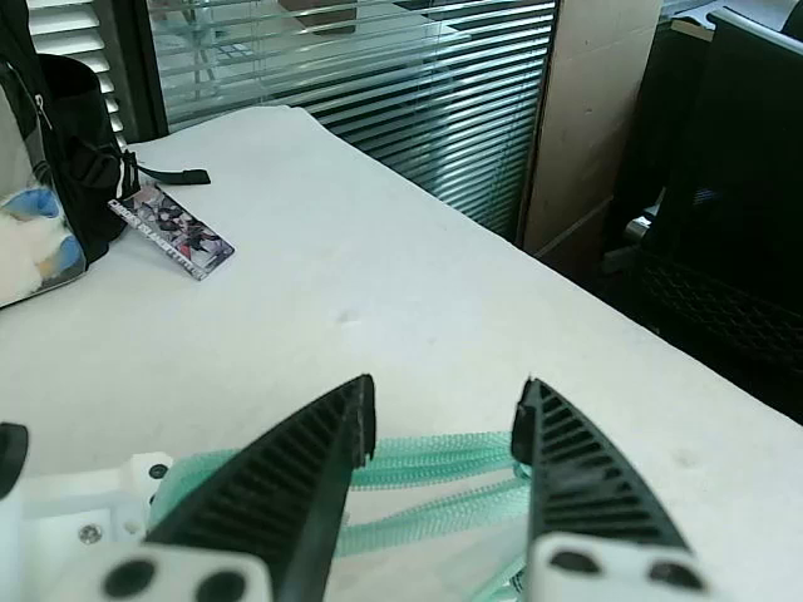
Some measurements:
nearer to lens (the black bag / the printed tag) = black bag
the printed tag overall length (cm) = 9.1
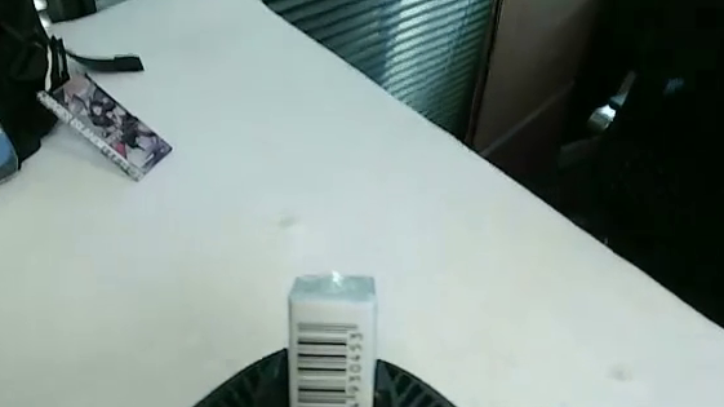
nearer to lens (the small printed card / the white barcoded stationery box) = white barcoded stationery box
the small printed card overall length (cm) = 9.4
